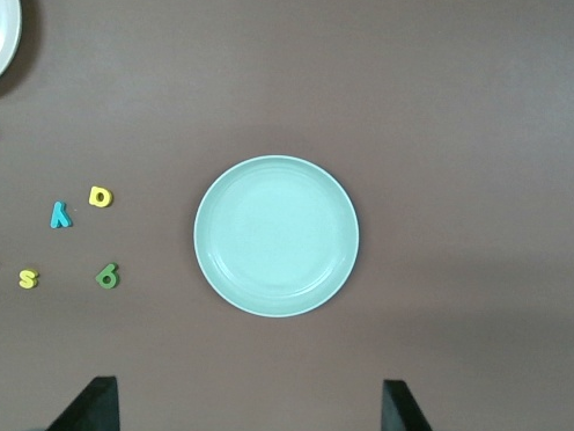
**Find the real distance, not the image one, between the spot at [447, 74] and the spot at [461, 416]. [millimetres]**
Around 440 mm.

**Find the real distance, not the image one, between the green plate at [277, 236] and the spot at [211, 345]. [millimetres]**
Around 173 mm.

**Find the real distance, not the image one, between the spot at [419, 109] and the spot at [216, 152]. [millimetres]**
Around 250 mm.

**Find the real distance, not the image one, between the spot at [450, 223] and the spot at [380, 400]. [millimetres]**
Around 252 mm.

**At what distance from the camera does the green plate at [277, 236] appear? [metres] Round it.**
Estimated at 0.56 m.

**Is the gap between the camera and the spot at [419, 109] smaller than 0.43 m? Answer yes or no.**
no

